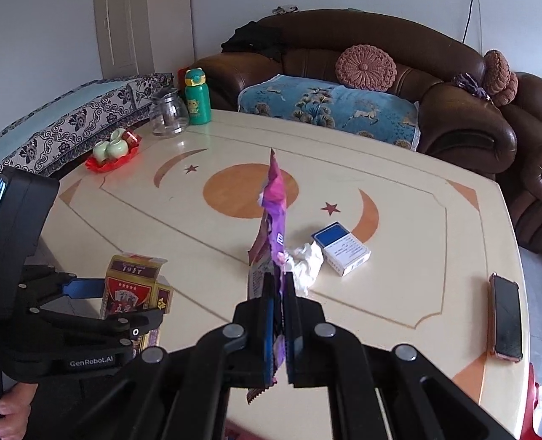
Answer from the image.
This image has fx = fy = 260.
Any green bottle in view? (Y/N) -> Y.
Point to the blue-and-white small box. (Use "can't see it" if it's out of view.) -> (342, 247)
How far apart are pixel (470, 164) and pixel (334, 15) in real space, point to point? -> 50.9in.
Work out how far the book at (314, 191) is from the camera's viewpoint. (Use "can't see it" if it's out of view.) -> can't see it
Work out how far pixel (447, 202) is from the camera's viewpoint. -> 19.8in.
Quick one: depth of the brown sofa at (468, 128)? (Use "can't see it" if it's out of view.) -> 31.5in.
